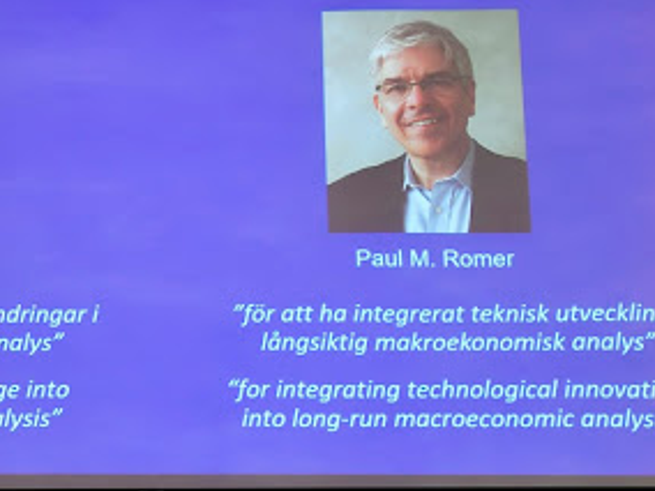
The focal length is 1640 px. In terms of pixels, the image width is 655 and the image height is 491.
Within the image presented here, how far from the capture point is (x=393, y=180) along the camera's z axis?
14.8 feet

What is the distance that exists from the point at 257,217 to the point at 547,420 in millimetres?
929

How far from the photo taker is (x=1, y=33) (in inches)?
178

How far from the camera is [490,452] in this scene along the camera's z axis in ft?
14.1

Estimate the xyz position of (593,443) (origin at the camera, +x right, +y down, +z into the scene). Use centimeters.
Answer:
(68, 51, 434)

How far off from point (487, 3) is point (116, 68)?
1.05 metres

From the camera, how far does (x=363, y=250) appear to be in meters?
4.45

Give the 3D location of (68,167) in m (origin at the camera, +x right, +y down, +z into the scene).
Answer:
(-0.70, -0.21, 4.43)

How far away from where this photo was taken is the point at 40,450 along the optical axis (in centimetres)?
420

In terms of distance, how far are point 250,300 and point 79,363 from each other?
1.58 feet

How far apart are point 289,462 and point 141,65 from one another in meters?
1.17

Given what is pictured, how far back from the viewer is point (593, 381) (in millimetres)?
4390

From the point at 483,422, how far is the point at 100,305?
1.05 metres

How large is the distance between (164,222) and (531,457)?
1.14m

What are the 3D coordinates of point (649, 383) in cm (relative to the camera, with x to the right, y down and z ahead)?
(83, 36, 441)

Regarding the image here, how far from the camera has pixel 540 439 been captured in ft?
14.2

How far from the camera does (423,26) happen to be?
15.3 ft

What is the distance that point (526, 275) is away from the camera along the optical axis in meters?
4.47
